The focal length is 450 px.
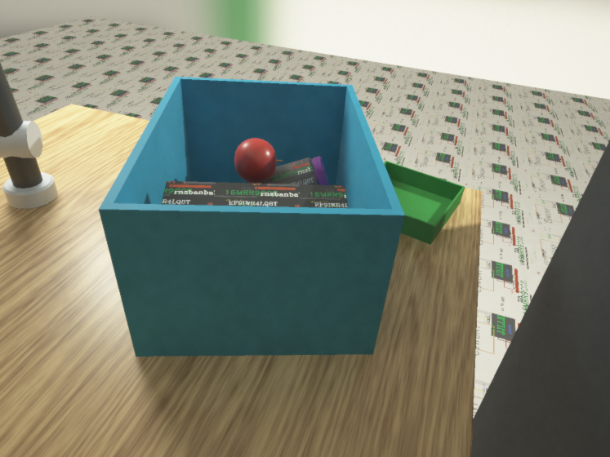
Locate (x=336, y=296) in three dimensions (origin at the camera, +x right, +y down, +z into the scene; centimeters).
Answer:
(3.6, 7.9, 52.0)

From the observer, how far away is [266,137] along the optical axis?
2.685 ft

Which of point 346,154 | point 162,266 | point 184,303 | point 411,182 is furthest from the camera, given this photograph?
point 411,182

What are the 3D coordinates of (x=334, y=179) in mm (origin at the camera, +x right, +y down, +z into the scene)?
(58, -95, 878)

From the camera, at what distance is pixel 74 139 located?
103.1 cm

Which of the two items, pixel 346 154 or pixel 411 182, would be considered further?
pixel 411 182

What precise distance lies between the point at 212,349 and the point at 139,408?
0.10 meters

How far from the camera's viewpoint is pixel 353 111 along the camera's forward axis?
2.289 feet

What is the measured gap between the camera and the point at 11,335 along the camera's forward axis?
58.0cm

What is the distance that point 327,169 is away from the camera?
863 mm

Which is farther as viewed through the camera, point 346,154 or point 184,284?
point 346,154

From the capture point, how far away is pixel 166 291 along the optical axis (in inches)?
19.78

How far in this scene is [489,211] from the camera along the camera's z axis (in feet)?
8.69

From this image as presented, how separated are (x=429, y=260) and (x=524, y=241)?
76.64 inches

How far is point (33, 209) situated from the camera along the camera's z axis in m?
0.80

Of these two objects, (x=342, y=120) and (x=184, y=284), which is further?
(x=342, y=120)

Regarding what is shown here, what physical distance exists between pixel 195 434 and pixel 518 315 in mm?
1830

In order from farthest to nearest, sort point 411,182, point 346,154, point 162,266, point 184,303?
1. point 411,182
2. point 346,154
3. point 184,303
4. point 162,266

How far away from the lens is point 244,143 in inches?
27.51

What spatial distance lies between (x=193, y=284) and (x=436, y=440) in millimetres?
318

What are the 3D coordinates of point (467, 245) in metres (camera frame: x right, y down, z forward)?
(0.287, 0.030, 0.790)

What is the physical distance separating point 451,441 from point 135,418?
1.141ft

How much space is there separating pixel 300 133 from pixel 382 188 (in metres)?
0.35
